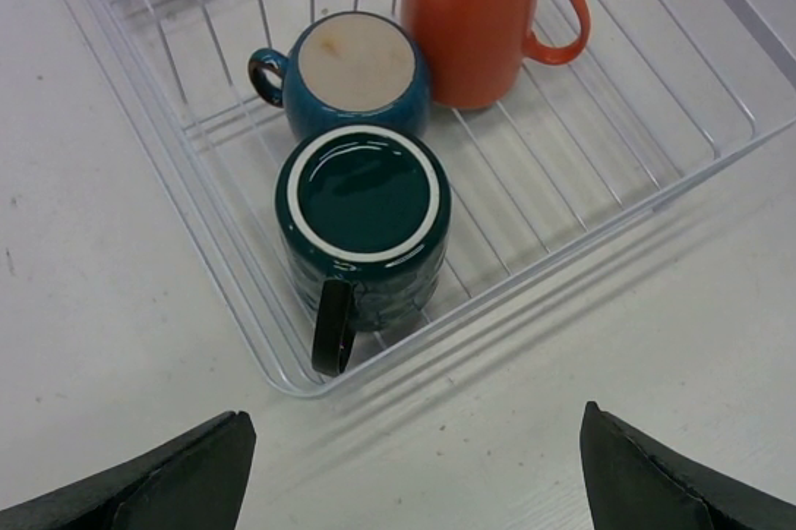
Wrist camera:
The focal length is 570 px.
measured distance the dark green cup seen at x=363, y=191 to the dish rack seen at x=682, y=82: 291 millimetres
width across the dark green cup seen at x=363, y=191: 77 millimetres
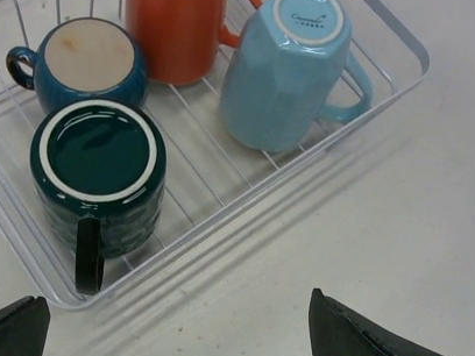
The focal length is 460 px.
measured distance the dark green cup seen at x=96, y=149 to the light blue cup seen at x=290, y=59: 136 millimetres
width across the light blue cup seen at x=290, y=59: 107 millimetres
